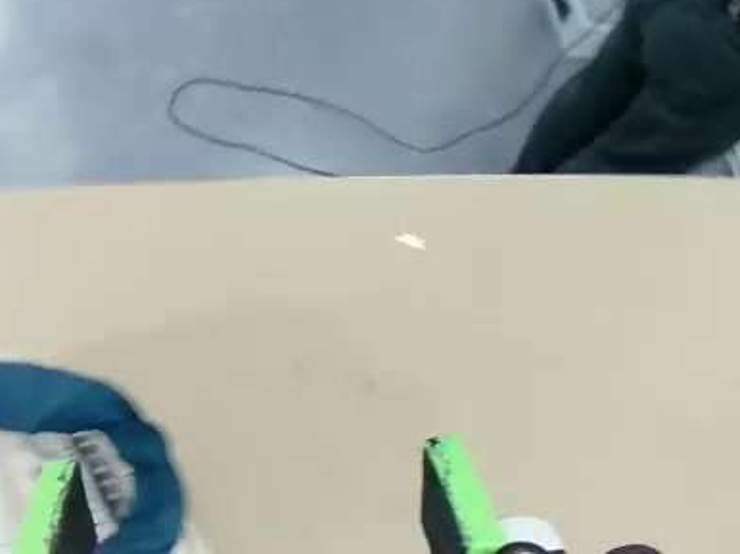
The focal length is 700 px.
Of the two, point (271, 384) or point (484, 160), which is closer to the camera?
point (271, 384)

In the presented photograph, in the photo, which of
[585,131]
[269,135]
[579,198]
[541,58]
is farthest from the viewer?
[541,58]

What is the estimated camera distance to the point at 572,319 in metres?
0.62

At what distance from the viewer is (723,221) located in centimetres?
69.8

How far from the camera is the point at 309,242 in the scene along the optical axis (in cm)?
59.7

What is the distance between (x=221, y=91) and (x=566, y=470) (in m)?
1.34

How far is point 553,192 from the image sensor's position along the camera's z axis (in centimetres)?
66.2

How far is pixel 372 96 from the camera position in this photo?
1711mm

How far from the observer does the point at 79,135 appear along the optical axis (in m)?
1.54

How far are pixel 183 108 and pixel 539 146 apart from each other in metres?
0.84

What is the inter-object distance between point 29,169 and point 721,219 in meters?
1.44

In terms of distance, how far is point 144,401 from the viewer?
52.5 centimetres

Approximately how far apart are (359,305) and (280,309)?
66mm

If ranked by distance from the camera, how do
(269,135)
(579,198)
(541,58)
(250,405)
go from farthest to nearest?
1. (541,58)
2. (269,135)
3. (579,198)
4. (250,405)

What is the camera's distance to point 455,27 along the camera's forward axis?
1.86 m

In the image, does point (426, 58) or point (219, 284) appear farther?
point (426, 58)

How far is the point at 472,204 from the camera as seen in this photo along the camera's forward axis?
640mm

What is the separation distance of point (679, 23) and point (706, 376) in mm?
588

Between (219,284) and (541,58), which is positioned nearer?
(219,284)

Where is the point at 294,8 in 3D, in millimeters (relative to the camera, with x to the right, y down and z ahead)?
(-191, -723, 1769)

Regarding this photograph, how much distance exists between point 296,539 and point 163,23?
153.3 centimetres

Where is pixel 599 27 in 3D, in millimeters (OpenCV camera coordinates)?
(691, -730, 1899)

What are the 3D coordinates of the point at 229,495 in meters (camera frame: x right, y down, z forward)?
(-0.107, 0.170, 0.514)
